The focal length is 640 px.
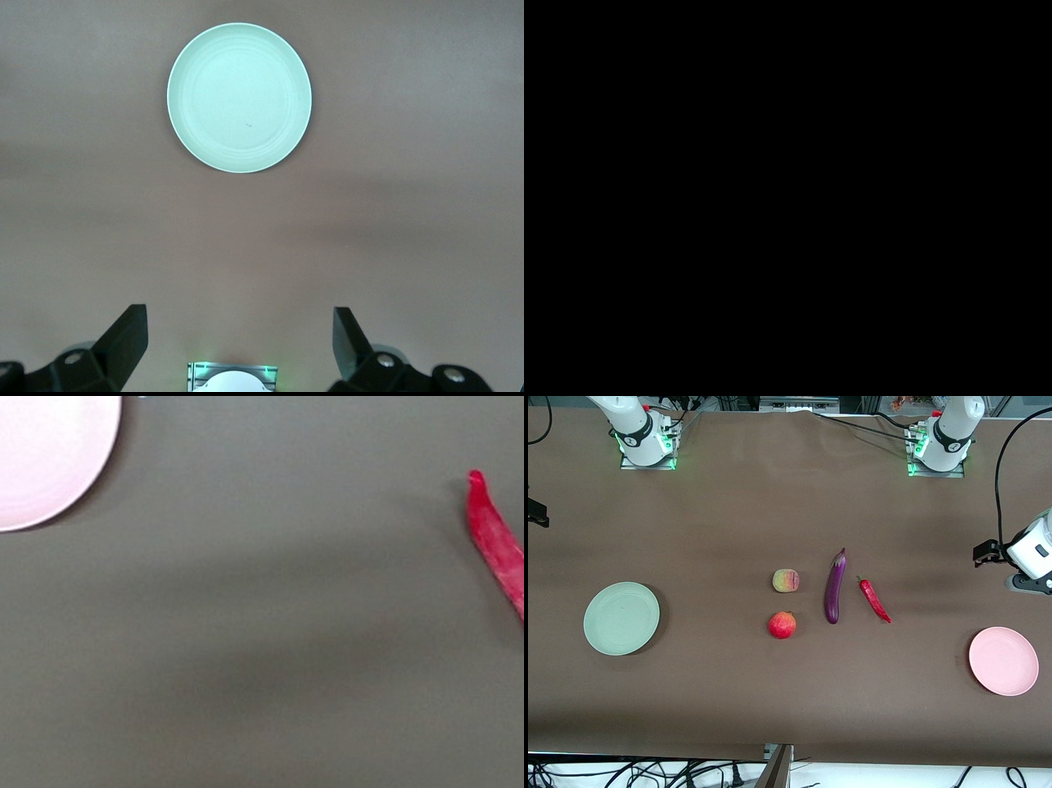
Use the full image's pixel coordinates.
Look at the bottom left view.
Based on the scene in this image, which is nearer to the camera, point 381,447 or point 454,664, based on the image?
point 381,447

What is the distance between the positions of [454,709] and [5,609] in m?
0.366

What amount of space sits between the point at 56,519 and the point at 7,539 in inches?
1.65

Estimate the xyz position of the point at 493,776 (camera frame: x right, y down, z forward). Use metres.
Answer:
(0.192, 0.152, 0.525)

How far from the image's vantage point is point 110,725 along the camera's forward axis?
1.705 ft

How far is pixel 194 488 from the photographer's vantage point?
0.476 metres

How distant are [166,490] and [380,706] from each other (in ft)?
0.786

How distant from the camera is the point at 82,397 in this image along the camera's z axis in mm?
455

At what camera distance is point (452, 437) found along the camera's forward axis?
1.524 feet

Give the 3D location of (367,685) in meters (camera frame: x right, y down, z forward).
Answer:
(0.084, 0.075, 0.508)

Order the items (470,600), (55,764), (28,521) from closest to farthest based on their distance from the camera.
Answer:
(28,521) < (470,600) < (55,764)

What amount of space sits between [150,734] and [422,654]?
0.752 ft

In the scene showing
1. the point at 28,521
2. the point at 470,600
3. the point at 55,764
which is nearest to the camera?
the point at 28,521

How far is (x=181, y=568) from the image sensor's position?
48.9 cm

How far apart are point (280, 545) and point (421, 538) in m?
0.107

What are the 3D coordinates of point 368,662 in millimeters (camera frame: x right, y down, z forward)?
(84, 56, 504)

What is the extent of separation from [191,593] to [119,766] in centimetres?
16.1

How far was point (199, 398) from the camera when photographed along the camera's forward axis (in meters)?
0.461

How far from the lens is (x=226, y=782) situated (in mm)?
530

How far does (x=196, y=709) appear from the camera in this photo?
0.515 m

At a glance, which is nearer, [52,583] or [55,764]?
[52,583]

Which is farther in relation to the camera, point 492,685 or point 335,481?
point 492,685

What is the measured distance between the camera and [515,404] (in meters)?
0.459
